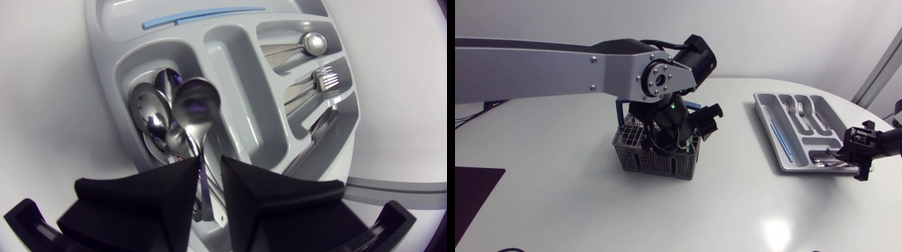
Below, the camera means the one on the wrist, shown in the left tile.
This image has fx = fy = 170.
**Question:** From the camera's point of view, which is nearer: the spot at pixel column 231, row 70 or the spot at pixel column 241, row 166?
(a) the spot at pixel column 241, row 166
(b) the spot at pixel column 231, row 70
**Answer:** a

**Question:** What distance separates the spot at pixel column 244, row 92 from the grey plastic organizer near column 104, row 51?
(a) 18.7 cm
(b) 12.4 cm
**Answer:** b

**Question:** Distance of the grey plastic organizer near column 104, row 51 from the lens?
(a) 17.2 cm
(b) 8.1 cm
**Answer:** b

**Question:** If I drew a straight line from the spot at pixel column 241, row 166 to the spot at pixel column 231, row 70, how long would it be?
(a) 10.4 cm
(b) 34.0 cm
(c) 5.7 cm
(d) 18.8 cm
**Answer:** a

**Question:** Tell me the distance between the spot at pixel column 257, row 128 and the spot at pixel column 245, row 39.
(a) 28.7 cm
(b) 8.5 cm
(c) 52.9 cm
(d) 15.6 cm
**Answer:** b

**Question:** From this vantage point, how far off is the spot at pixel column 245, row 39?
(a) 12.8 cm
(b) 18.4 cm
**Answer:** a

**Question:** Quick one: depth of the spot at pixel column 155, row 67?
(a) 12.3 cm
(b) 6.2 cm
**Answer:** a

**Question:** Work out how far the spot at pixel column 244, row 92 is from the camera's viewpoint.
(a) 31.9 cm
(b) 64.8 cm
(c) 15.7 cm
**Answer:** c

